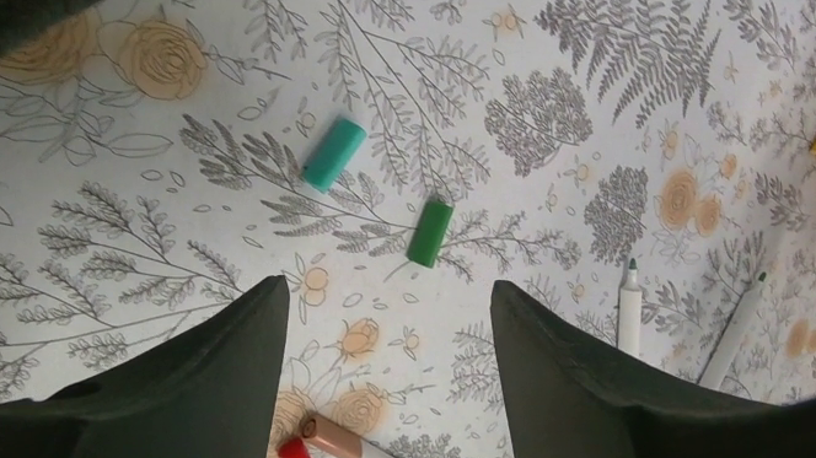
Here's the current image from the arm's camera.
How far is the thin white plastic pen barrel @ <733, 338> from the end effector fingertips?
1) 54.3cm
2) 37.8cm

2

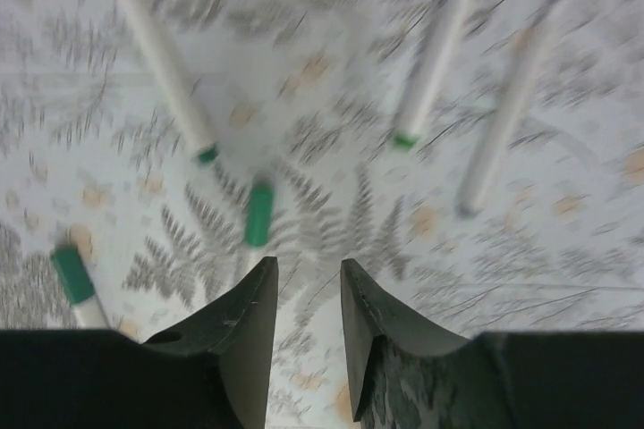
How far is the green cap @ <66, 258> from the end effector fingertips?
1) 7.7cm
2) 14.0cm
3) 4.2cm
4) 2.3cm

2

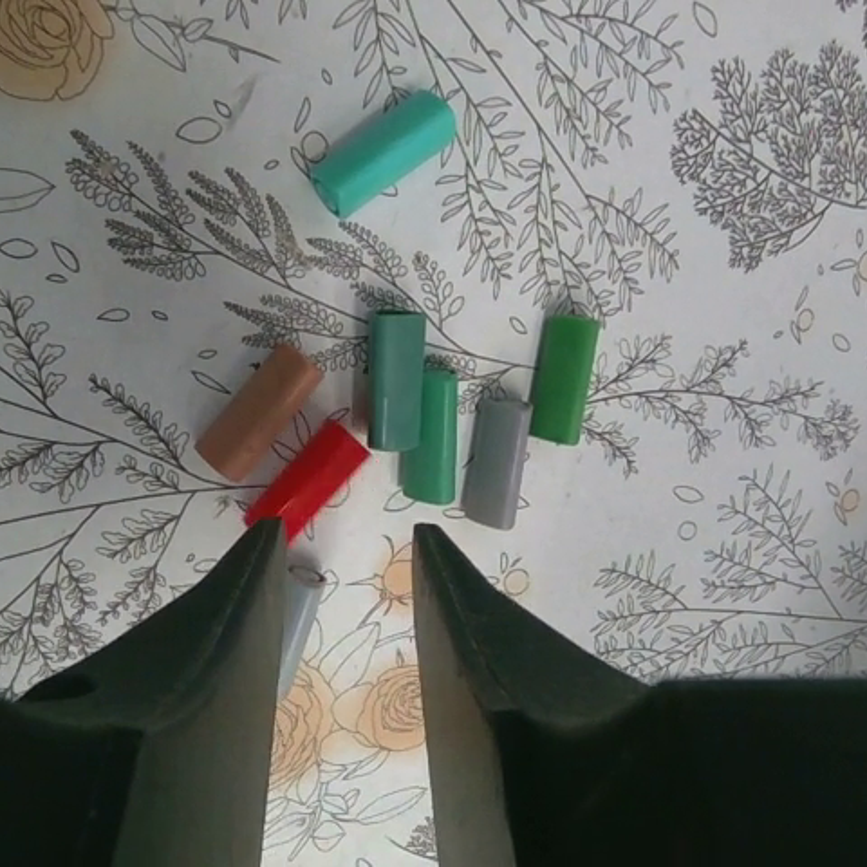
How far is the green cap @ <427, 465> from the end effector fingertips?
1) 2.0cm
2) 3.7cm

2

